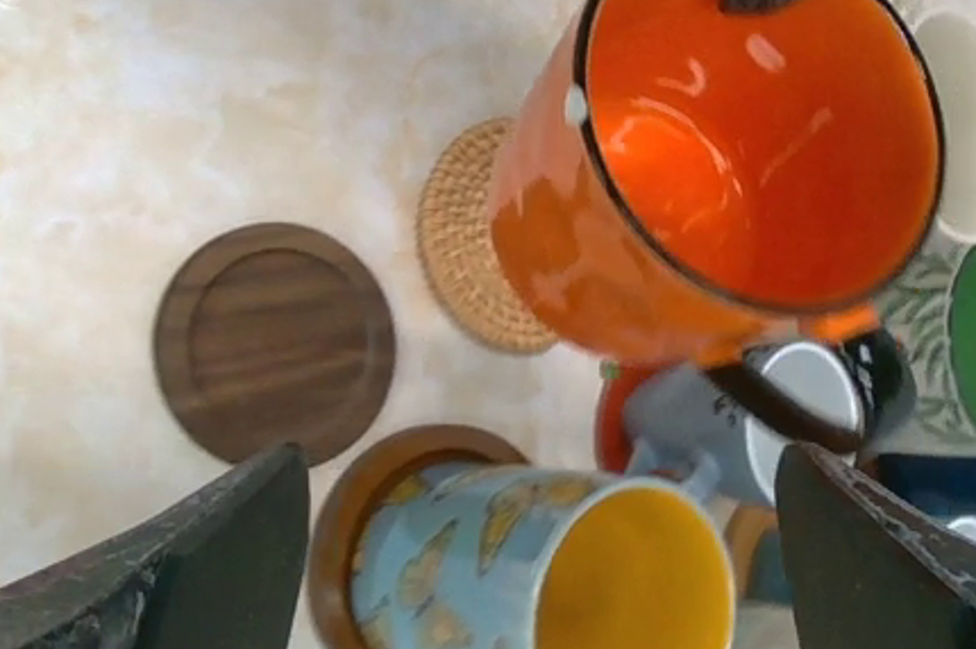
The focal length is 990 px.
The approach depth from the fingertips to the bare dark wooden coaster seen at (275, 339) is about 0.144 m.
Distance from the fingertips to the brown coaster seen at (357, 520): 0.230 m.
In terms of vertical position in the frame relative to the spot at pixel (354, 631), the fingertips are further up.
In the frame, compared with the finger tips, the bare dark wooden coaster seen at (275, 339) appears higher.
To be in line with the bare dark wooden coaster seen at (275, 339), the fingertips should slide 0.101 m to the left.
